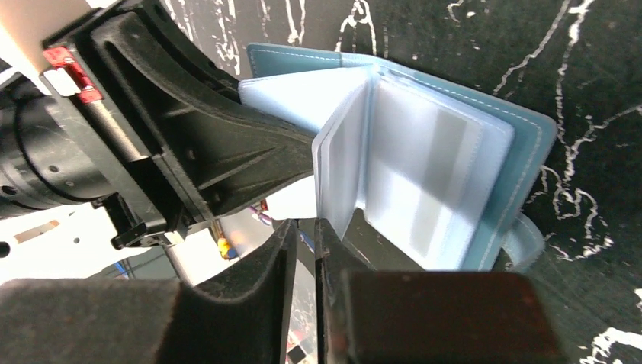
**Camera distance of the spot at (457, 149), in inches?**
5.2 in.

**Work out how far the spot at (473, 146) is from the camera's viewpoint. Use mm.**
126 mm.

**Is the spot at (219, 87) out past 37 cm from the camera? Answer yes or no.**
No.

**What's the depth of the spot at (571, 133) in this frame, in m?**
0.105 m.

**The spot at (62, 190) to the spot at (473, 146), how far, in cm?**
18.3 cm.

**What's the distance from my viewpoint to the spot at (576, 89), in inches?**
3.9 in.

